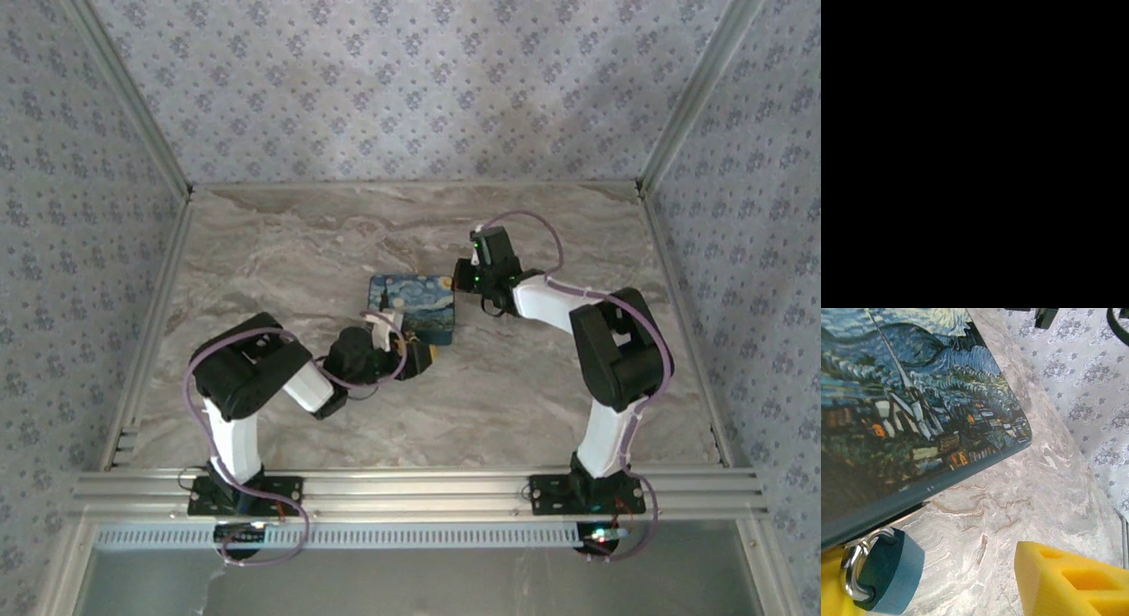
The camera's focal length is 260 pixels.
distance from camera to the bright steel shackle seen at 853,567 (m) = 0.074
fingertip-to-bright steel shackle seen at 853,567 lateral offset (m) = 0.026 left
